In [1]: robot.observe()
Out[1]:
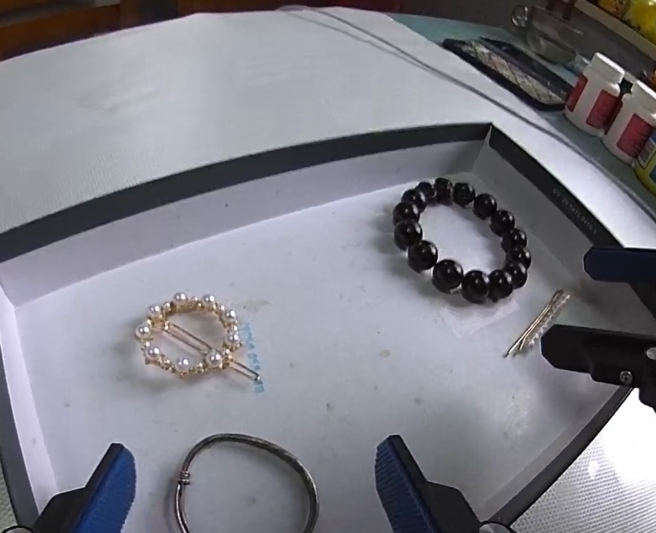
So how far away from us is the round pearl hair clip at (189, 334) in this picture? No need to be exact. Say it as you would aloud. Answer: Sixteen centimetres.
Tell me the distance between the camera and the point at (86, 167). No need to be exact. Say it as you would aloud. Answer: Twenty-three centimetres.
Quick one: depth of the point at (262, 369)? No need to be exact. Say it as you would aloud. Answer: Sixteen centimetres.
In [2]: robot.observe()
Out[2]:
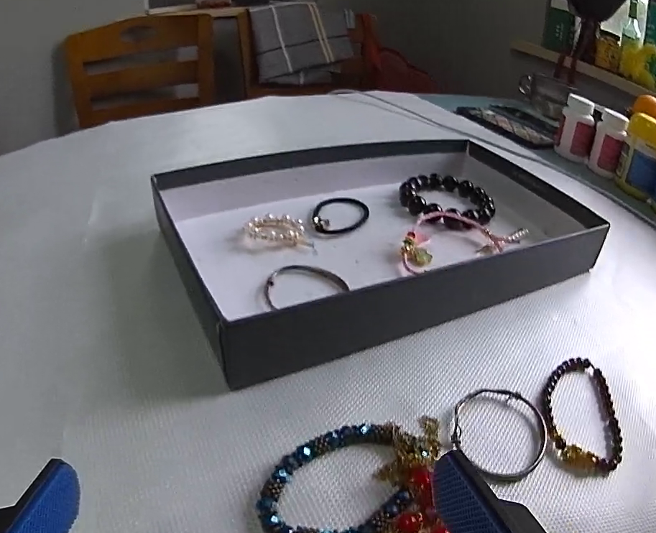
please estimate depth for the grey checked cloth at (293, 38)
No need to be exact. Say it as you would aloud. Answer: One hundred seventeen centimetres.
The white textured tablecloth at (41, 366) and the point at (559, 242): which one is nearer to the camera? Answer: The white textured tablecloth at (41, 366).
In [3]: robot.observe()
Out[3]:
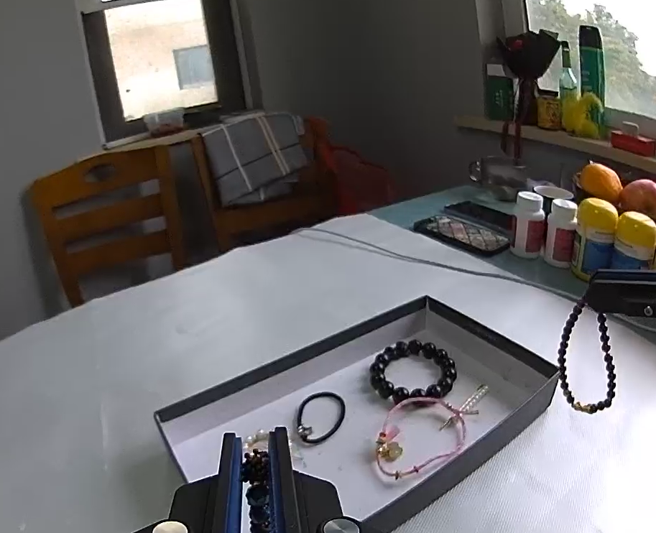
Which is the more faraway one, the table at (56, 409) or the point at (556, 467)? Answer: The table at (56, 409).
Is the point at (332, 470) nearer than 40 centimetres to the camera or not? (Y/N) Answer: Y.
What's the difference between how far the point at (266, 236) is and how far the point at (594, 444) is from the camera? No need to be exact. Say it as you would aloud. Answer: One hundred eight centimetres.
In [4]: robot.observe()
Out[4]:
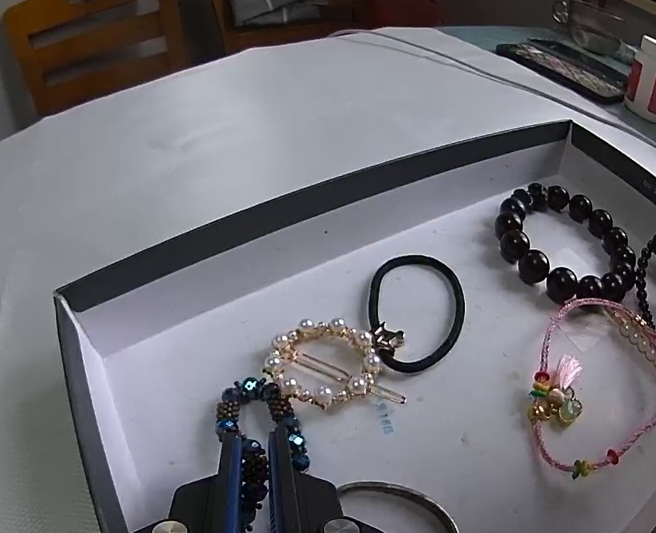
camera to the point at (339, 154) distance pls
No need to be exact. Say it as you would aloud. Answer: Twenty-eight centimetres.
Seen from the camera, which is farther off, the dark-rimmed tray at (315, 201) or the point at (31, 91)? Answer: The point at (31, 91).
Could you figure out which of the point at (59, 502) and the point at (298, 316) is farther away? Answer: The point at (298, 316).
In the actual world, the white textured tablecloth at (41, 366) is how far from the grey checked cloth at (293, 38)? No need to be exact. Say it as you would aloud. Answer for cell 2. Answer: One hundred twenty-one centimetres.
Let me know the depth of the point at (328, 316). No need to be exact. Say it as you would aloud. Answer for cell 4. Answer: Seventeen centimetres.
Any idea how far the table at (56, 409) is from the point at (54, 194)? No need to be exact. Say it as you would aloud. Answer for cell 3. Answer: Ninety-three centimetres.
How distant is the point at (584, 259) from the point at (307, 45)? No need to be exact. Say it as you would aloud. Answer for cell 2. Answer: One hundred twelve centimetres.
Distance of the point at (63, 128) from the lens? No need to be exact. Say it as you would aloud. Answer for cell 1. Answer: Twenty-six centimetres.
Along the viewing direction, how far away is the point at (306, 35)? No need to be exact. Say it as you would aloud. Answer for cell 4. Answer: One hundred four centimetres.
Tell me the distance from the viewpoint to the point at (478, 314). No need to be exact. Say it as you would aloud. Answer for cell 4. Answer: Eighteen centimetres.
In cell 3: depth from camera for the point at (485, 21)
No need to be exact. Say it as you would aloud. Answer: One hundred four centimetres.
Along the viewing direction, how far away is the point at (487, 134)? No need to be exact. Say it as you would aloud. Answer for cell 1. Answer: Twenty-eight centimetres.
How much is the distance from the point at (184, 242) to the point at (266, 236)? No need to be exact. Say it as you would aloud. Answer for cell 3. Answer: Twenty-six centimetres.
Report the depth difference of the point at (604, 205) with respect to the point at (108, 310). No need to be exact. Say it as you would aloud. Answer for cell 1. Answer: Seventeen centimetres.
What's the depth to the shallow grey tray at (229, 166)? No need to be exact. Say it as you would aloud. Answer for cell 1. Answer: Eighteen centimetres.
